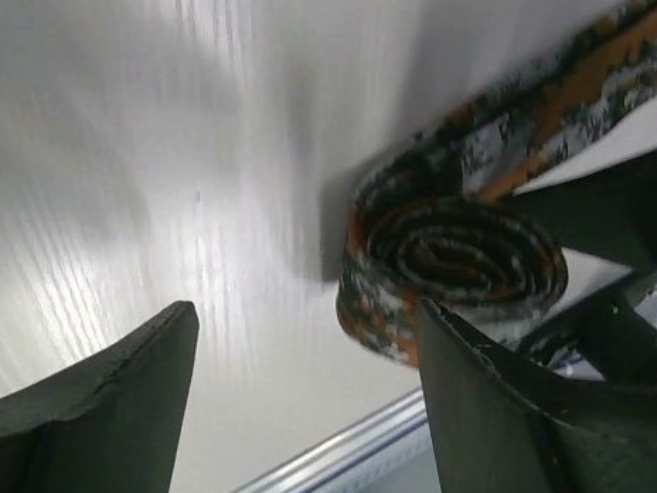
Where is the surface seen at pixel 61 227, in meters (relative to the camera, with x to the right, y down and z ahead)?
(-0.071, -0.005, 0.143)

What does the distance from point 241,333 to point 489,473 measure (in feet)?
0.482

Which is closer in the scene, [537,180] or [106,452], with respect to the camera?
[106,452]

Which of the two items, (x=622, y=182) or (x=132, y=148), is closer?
(x=132, y=148)

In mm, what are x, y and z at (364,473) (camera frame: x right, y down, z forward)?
(29, 185, 452)

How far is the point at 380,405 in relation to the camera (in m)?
0.373

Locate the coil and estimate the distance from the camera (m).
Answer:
[455, 257], 0.212 m

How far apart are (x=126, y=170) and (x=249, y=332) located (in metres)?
0.102

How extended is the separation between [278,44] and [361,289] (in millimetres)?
90

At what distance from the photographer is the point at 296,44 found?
0.150 m

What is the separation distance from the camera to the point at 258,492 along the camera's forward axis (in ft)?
1.160

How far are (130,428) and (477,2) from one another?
0.527ft

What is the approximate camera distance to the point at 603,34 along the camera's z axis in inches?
8.90

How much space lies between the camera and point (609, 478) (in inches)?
2.15

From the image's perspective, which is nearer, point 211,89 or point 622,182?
point 211,89

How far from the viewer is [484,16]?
184 millimetres

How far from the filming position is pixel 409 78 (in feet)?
0.599

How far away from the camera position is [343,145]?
186 mm
